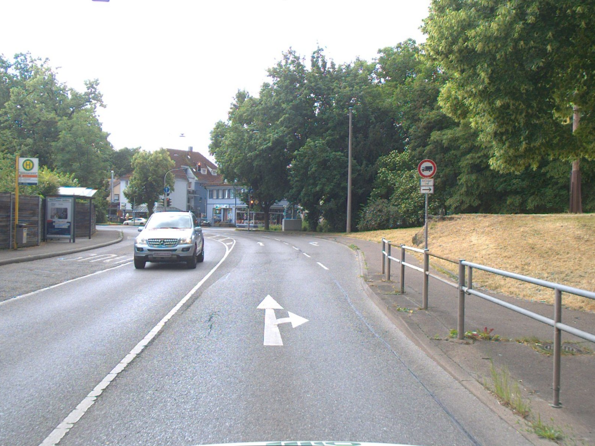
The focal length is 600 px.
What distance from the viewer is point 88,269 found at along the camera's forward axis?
700 inches

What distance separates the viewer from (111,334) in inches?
313

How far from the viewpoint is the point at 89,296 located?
11.8 metres

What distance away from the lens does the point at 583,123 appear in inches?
419

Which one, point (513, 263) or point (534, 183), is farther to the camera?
point (534, 183)

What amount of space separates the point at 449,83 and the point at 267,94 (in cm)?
5481

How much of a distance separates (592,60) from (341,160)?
39787 millimetres

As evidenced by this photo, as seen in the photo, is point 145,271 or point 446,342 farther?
point 145,271

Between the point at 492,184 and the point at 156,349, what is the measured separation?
152 feet

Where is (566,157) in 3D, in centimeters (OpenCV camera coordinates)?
(561, -131, 1266)

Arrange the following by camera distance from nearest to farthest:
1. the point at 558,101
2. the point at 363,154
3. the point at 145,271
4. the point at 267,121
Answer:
the point at 558,101 → the point at 145,271 → the point at 363,154 → the point at 267,121

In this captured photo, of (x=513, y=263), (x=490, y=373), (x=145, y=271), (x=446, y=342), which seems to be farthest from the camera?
(x=145, y=271)

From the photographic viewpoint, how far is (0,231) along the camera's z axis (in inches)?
861

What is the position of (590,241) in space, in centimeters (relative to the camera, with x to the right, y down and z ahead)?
(879, 52, 1825)

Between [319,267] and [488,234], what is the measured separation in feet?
23.3

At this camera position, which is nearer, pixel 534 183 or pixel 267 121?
pixel 534 183

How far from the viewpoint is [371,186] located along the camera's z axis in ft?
174

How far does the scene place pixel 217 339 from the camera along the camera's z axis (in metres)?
7.77

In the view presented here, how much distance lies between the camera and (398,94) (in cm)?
5782

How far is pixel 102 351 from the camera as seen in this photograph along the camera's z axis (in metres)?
7.03

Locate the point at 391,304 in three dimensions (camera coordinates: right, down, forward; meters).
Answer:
(1.56, 1.28, 10.04)

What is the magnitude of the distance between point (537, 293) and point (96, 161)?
35418mm

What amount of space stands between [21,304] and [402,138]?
48.9 m
